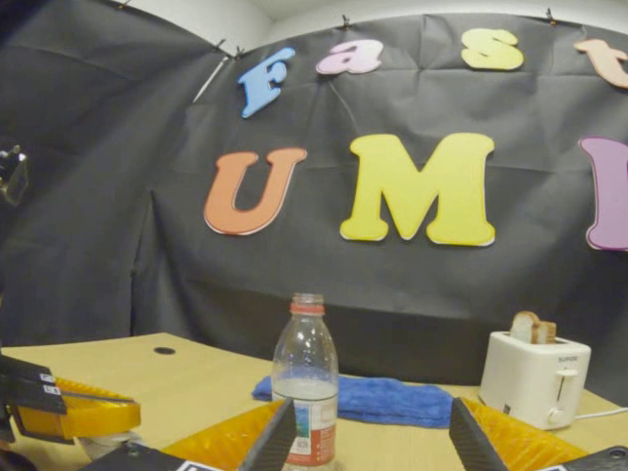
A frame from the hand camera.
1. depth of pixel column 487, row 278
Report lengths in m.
Somewhere near 0.561 metres.
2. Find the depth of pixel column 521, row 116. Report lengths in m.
Roughly 0.605 metres.
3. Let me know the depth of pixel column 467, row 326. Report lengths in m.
It's 0.563 metres away.
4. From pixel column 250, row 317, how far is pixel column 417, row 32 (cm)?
Straight line: 119.4 centimetres.
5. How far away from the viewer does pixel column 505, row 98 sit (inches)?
Pixel column 505, row 98 sits about 25.3 inches away.
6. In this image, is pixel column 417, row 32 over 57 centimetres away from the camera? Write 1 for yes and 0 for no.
1
